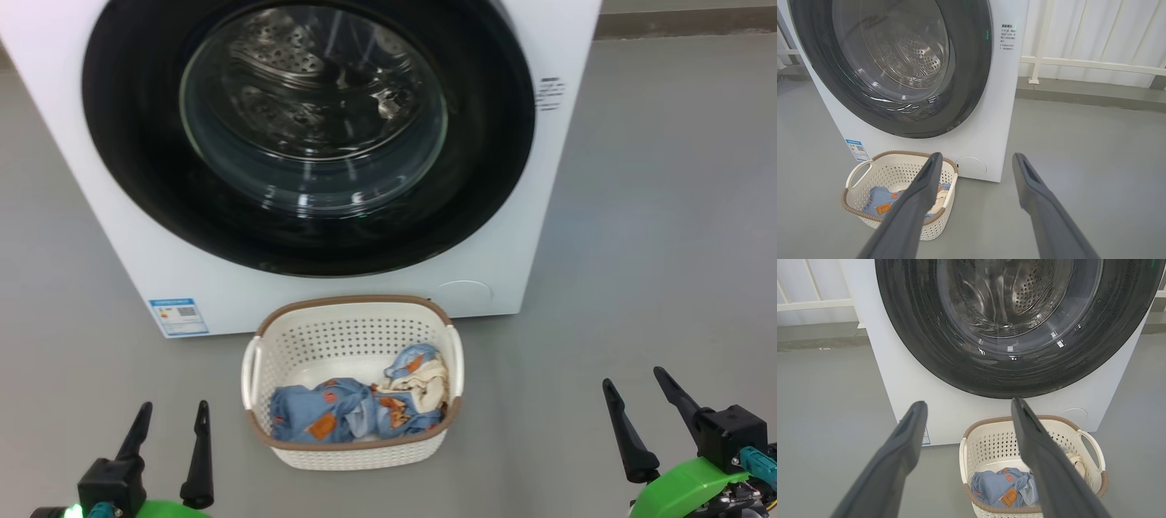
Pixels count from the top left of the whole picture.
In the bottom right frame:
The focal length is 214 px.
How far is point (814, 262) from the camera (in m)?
1.03
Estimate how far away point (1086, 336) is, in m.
0.42
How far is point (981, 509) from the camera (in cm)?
38.0
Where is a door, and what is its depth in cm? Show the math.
Location: (906, 303)
Endpoints: (885, 308), (1148, 308)
Size in pixels = 1148 - 885 = 263 px
True size ~ 46.3 cm
Depth = focal length * true size / size in pixels = 214 * 46.3 / 263 = 37.7 cm
